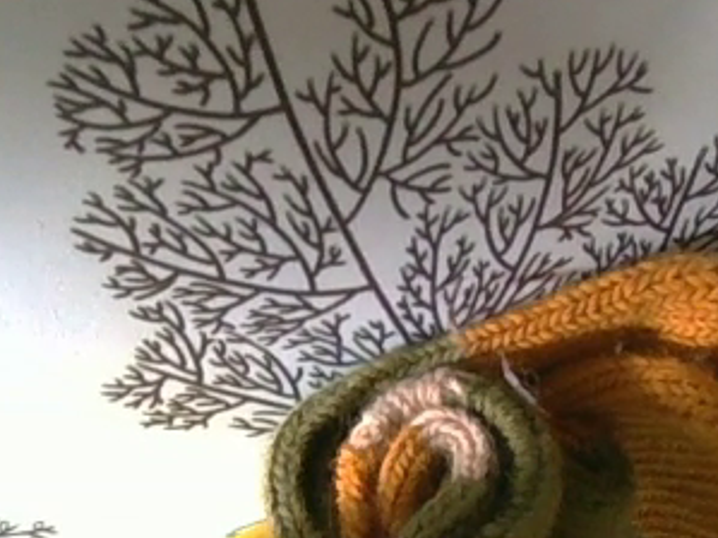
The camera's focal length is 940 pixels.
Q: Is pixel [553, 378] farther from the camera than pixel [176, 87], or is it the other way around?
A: pixel [553, 378]
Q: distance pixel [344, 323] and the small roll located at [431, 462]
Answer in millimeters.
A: 14
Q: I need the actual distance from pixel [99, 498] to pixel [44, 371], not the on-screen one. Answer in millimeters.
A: 20
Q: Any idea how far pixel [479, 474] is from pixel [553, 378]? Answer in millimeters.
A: 13
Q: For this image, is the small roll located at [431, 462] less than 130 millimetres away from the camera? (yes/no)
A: yes
